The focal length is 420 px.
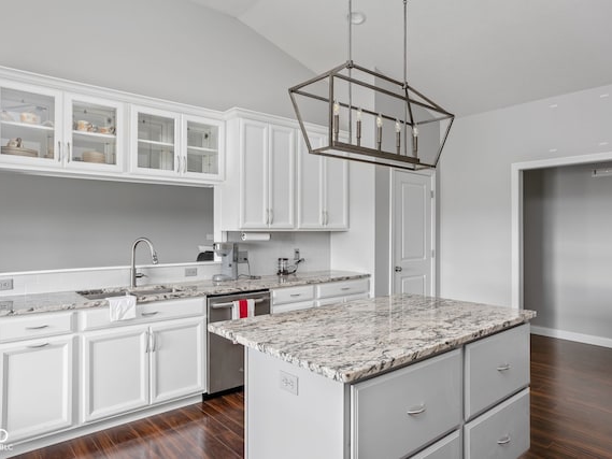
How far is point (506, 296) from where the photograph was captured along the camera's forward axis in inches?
190

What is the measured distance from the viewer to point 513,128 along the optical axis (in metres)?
4.76

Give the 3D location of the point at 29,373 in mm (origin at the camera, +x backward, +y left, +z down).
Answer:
(-2565, 1678, 875)

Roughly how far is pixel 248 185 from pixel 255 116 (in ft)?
2.07

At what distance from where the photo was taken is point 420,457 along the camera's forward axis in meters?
1.71

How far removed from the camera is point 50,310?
8.61ft

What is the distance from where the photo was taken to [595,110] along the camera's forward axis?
4.13 metres

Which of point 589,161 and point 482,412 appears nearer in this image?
point 482,412

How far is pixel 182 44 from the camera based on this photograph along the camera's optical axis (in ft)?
12.8

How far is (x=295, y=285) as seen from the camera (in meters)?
3.84

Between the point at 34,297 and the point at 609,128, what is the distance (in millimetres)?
5159

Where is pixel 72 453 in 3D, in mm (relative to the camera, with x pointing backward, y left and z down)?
(-2607, 1441, 1382)

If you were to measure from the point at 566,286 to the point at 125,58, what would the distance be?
217 inches

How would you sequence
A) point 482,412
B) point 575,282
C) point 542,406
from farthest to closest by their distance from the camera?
1. point 575,282
2. point 542,406
3. point 482,412

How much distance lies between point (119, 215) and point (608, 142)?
4.62m

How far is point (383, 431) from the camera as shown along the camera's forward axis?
61.1 inches

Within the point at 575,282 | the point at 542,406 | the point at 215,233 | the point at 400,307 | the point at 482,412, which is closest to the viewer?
the point at 482,412

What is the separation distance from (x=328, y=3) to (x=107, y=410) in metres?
3.76

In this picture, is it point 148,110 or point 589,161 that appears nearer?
point 148,110

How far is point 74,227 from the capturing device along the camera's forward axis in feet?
11.2

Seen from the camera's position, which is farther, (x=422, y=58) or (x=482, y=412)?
(x=422, y=58)

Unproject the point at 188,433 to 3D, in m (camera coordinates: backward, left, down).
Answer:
(-2.84, 0.79, 1.38)

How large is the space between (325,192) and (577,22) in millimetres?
2611
